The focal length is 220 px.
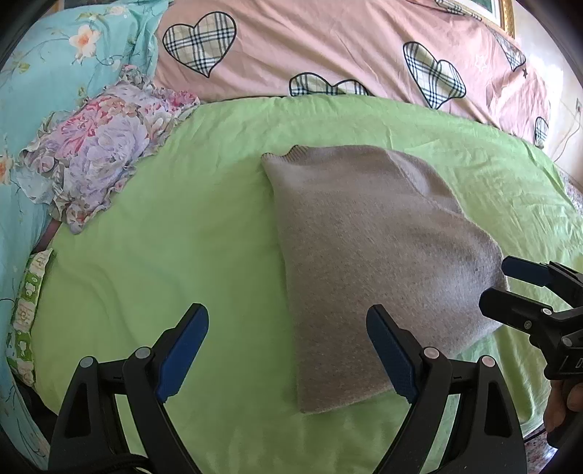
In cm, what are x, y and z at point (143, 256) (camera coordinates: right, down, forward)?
(-17.8, 1.4, 23.7)

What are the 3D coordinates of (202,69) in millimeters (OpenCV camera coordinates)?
(-211, -436, 402)

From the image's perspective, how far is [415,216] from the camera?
195 mm

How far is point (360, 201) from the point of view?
0.21 meters

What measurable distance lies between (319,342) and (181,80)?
653 millimetres

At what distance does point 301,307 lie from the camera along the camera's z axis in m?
0.16

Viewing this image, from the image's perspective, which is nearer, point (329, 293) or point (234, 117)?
point (329, 293)

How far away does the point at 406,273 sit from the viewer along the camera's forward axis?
160mm

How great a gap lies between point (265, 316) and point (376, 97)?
0.55 m

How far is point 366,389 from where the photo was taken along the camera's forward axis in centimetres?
12.8

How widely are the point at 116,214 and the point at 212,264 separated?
0.734ft

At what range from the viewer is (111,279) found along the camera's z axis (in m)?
0.21

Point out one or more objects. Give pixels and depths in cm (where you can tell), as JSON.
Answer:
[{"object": "floral cushion", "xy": [98, 160]}, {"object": "grey knit garment", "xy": [371, 262], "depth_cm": 16.5}, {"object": "green sheet", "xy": [146, 262], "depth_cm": 23.1}]

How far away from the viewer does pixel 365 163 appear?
0.895ft

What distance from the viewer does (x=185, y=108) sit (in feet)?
1.52

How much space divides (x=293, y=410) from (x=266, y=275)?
0.419 feet

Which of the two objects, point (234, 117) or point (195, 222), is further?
point (234, 117)

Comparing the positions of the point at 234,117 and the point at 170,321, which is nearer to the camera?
the point at 170,321
